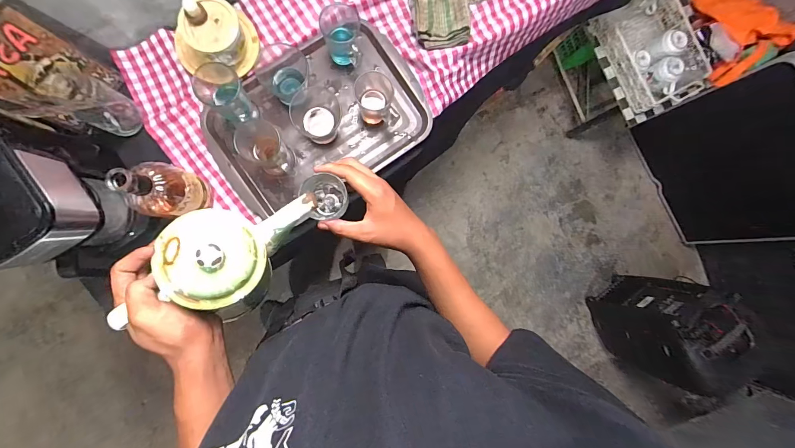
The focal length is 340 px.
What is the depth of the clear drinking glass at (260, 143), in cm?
66.1
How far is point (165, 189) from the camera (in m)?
0.552
